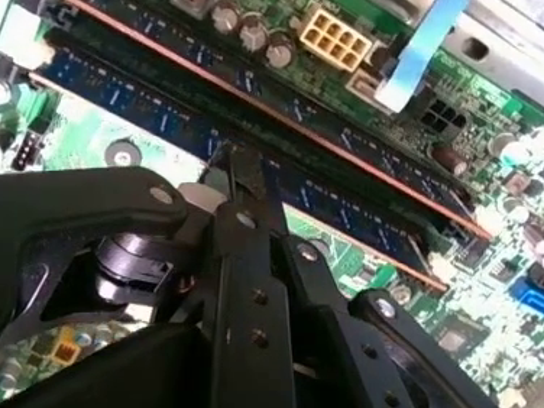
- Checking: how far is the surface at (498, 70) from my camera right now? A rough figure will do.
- 0.19 m.
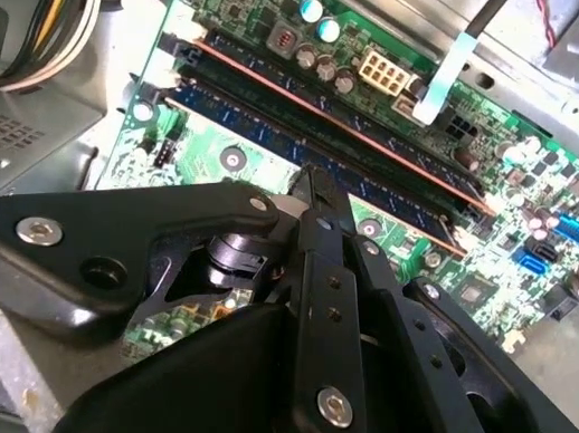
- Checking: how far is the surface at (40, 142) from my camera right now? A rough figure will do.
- 0.16 m.
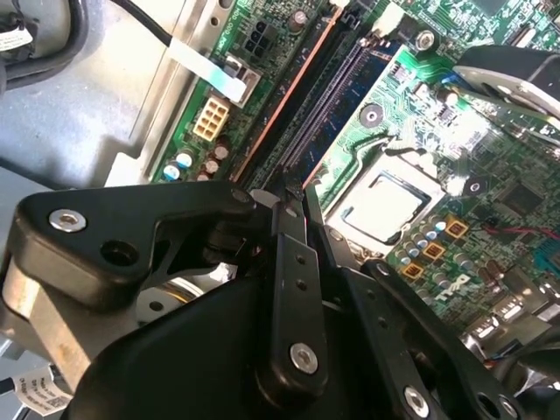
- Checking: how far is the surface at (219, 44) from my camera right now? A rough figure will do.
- 0.16 m.
